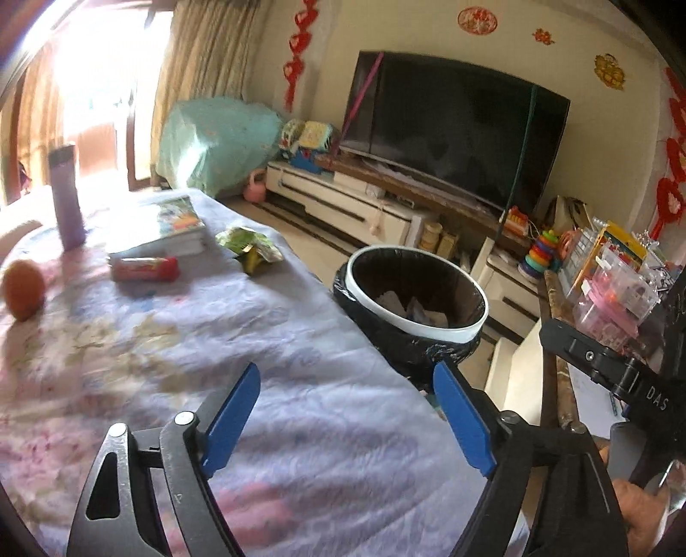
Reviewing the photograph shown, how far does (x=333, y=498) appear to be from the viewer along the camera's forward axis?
0.123 metres

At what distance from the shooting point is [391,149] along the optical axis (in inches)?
48.32

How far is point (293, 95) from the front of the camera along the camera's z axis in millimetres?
1533

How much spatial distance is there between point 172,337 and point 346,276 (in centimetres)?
19.1

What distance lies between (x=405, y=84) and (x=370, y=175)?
21.91 inches

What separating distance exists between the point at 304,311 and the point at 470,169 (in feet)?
3.687

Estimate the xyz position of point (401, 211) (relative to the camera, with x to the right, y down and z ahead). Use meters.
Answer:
(0.271, -0.367, 1.146)

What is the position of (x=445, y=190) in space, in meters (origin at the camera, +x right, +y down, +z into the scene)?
(0.493, -0.482, 1.120)

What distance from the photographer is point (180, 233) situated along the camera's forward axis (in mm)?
281

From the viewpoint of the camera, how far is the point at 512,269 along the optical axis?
0.916m

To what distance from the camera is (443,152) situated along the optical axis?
1.050 m

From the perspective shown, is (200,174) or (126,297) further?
(200,174)

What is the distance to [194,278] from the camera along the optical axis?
0.849 ft

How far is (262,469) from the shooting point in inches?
5.07

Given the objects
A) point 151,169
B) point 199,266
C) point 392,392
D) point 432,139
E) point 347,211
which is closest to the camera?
point 392,392

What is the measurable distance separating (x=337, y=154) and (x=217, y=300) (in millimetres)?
1414

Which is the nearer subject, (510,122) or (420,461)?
(420,461)
